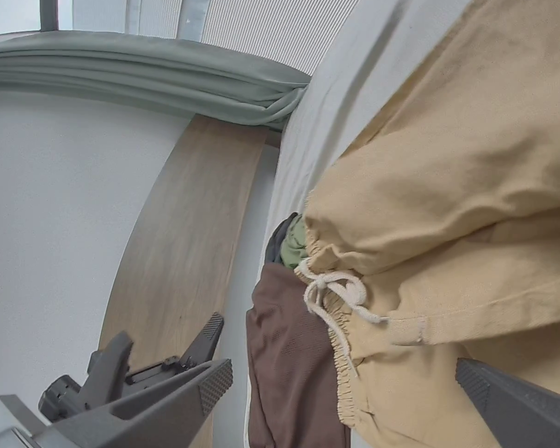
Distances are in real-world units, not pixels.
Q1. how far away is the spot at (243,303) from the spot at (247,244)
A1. 228 mm.

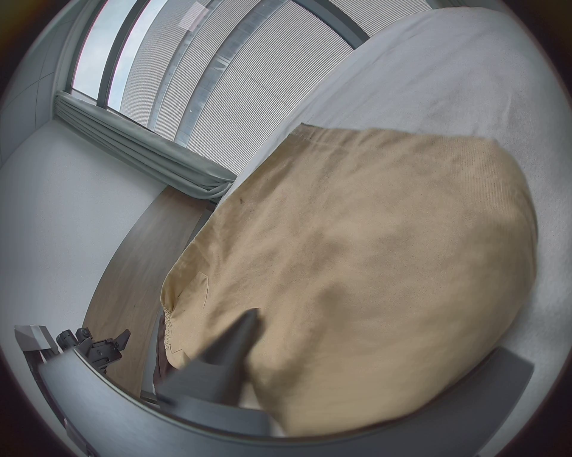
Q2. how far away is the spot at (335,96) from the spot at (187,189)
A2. 1196 mm.

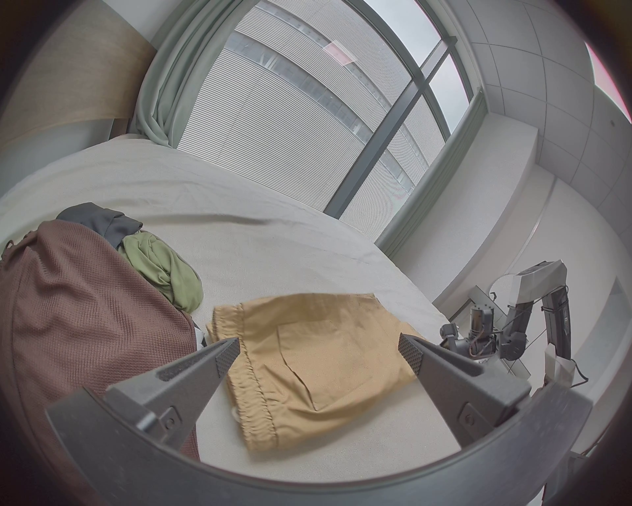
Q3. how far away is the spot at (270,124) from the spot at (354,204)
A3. 971 mm.

